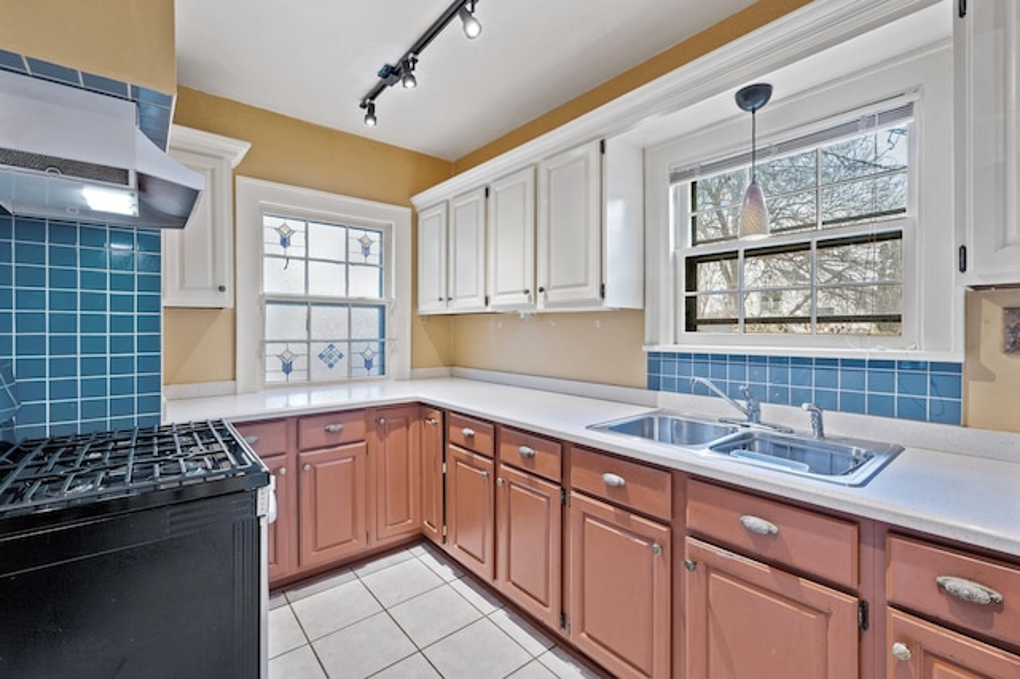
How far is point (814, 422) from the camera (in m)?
1.645
